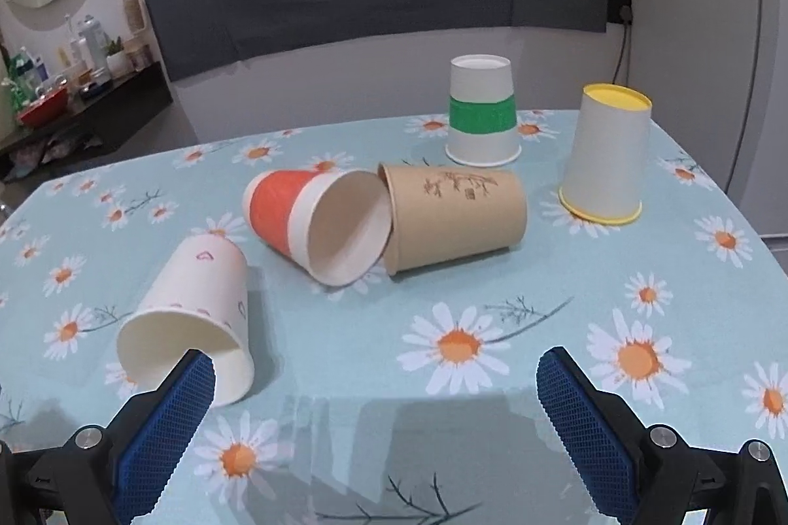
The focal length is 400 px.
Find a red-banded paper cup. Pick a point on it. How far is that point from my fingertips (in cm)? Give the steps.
Where the fingertips would meet: pixel (373, 351), depth: about 12.9 cm
Red-banded paper cup: pixel (329, 222), depth: about 24.3 cm
Ahead = object depth - fingertip depth = 24.3 - 12.9 = 11.4 cm
Right of the fingertips: about -2.5 cm
Down from the fingertips: about -4.7 cm
Total distance = sqrt(ahead^2 + right^2 + down^2) = sqrt(11.4^2 + (-2.5)^2 + (-4.7)^2) = 12.6 cm
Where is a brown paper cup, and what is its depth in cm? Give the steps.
Pixel: (449, 214)
Edges: (451, 166), (456, 258)
Apparent span = sqrt((456 - 451)^2 + (258 - 166)^2) = 92 px
Physical span: about 5.5 cm
Distance from the camera = focal length * physical span / apparent span = 400 * 5.5 / 92 = 23.9 cm
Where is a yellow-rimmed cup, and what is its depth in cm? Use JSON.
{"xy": [601, 187], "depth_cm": 25.7}
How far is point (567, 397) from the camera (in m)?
0.087
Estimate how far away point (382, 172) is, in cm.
24.7
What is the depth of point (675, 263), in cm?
22.4
